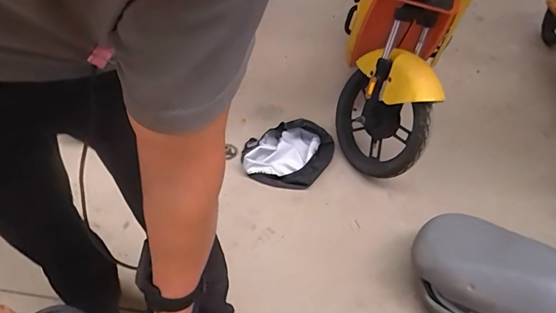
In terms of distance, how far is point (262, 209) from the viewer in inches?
50.16

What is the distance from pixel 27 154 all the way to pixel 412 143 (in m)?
1.005

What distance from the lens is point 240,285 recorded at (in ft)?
3.429

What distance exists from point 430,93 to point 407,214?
39.0 cm

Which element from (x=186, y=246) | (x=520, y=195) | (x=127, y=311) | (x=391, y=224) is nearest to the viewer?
(x=186, y=246)

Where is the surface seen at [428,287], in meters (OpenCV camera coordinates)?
(0.382, 0.333, 0.981)

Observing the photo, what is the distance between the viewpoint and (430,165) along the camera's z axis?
160.8cm

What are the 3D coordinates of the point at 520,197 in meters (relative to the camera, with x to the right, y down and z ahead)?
(0.867, 0.147, 1.374)

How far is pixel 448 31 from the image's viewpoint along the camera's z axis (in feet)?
4.082

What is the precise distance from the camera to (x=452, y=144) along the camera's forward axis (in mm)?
1580

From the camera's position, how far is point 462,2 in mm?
1098

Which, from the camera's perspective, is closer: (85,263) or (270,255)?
(85,263)

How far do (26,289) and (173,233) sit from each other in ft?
3.365

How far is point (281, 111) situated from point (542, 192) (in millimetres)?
1062

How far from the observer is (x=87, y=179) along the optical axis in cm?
122.4

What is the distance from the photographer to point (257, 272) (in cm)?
108.4

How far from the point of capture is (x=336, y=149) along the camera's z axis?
1.460 metres

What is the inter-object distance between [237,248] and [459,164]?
0.945 meters

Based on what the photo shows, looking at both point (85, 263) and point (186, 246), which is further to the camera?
point (85, 263)

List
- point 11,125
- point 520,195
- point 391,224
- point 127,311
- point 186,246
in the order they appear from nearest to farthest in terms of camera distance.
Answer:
1. point 186,246
2. point 11,125
3. point 127,311
4. point 391,224
5. point 520,195

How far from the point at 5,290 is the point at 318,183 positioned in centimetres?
98.9

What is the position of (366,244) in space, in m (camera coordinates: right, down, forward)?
(0.272, 0.269, 1.190)

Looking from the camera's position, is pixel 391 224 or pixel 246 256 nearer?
pixel 246 256
